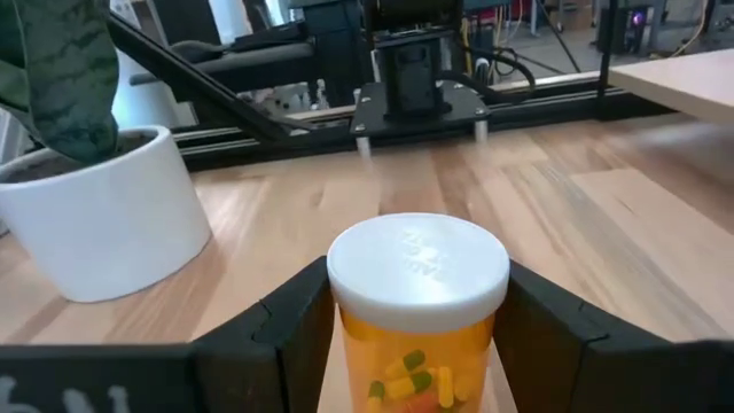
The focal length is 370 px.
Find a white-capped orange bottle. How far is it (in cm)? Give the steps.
Position in the image: (419, 264)
Opposite edges: (341, 313), (493, 313)
Size in the image = 493 - 341 = 152 px
Physical size ≈ 3.3 cm
Depth = focal length · physical size / size in the image = 370 · 3.3 / 152 = 8.0 cm
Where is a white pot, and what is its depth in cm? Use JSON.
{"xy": [108, 223], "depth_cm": 19.5}
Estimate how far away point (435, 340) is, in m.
0.076
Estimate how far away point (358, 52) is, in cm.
71.3
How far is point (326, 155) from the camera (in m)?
0.367
